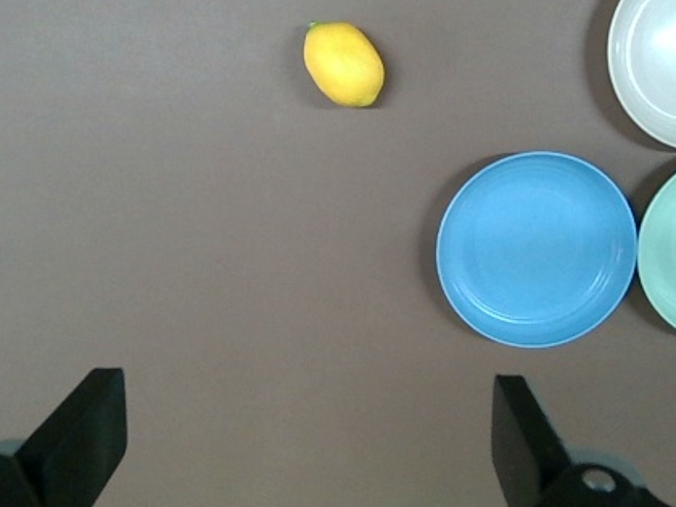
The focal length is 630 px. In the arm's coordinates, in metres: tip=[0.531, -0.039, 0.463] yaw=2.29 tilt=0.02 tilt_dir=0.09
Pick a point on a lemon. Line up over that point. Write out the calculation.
Lemon: pixel (342, 58)
Where the gripper would land: (344, 184)
Offset right in the picture ≈ 0.001 m
Offset up in the picture ≈ 0.120 m
Picture right, in the arm's axes = (cos(yaw), sin(yaw)) = (cos(2.29), sin(2.29)) = (-0.659, 0.752)
Picture up, in the arm's axes = (-sin(yaw), cos(yaw)) = (-0.752, -0.659)
Move = offset right × picture right + offset up × picture up = 0.001 × (-0.659, 0.752) + 0.120 × (-0.752, -0.659) = (-0.091, -0.078) m
Goal = tip + move = (0.531, -0.039) + (-0.091, -0.078) = (0.440, -0.117) m
Length of the move = √((-0.091)² + (-0.078)²) = 0.120 m
Lined up already (within 0.02 m)? 0.120 ≥ 0.02, so no
